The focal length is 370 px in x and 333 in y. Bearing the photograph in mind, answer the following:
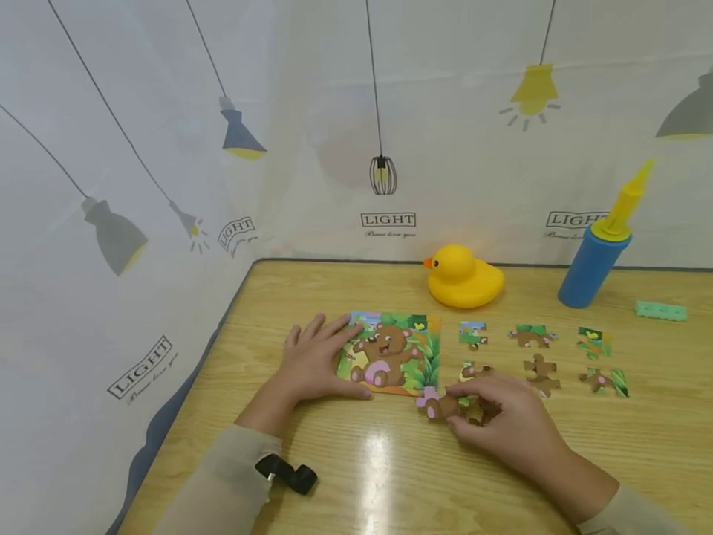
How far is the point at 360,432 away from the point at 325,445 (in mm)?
49

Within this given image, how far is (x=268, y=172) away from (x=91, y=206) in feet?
0.895

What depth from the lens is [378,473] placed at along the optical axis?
44.9 cm

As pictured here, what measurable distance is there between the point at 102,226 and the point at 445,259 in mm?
448

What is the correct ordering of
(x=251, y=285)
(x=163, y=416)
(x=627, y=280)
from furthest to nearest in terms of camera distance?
1. (x=251, y=285)
2. (x=627, y=280)
3. (x=163, y=416)

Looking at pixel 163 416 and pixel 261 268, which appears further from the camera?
pixel 261 268

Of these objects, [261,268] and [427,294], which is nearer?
[427,294]

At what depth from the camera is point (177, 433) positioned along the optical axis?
521 mm

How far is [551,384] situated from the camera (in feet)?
1.645

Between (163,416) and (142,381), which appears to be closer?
(142,381)

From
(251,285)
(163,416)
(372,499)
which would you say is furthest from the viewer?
(251,285)

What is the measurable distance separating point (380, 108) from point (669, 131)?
0.353m

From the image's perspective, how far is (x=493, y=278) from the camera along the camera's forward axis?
59.5 centimetres

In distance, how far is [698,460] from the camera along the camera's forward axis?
1.357 ft

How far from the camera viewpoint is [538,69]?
0.425 metres

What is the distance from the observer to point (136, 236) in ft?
1.346

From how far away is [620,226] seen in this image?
1.526ft

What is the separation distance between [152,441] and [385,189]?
51.6cm

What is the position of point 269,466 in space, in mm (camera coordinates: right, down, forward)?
(-98, 251, 421)

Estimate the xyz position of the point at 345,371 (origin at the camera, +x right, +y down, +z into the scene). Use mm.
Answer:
(-16, 171, 550)

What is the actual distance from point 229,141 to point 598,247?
21.02 inches

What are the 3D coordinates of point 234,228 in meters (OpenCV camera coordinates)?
(-0.219, -0.078, 0.668)

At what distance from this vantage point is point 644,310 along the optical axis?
0.551m
